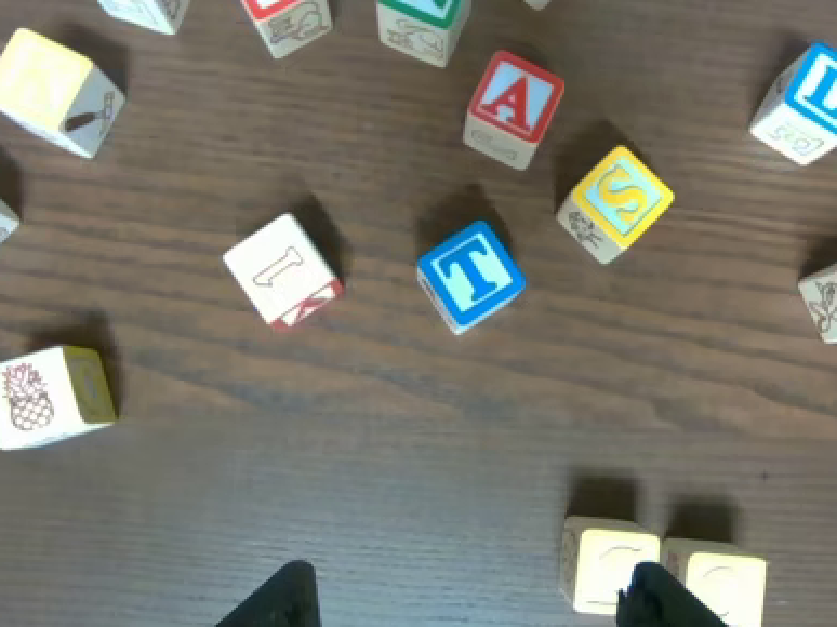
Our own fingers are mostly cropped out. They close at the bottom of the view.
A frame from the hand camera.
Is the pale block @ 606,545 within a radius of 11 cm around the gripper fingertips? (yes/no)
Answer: no
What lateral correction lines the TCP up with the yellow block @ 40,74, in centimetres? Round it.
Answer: left: 15 cm
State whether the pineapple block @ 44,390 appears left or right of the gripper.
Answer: left
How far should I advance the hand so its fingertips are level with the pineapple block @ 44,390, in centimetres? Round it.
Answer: ~14 cm
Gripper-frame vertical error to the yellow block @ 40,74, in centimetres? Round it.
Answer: up: 5 cm
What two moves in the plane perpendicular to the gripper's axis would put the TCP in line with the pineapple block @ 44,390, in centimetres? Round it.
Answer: left: 15 cm, down: 5 cm
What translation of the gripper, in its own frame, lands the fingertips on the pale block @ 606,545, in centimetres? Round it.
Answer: right: 5 cm, down: 10 cm, forward: 13 cm
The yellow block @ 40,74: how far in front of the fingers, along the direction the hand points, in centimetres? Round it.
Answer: ~20 cm
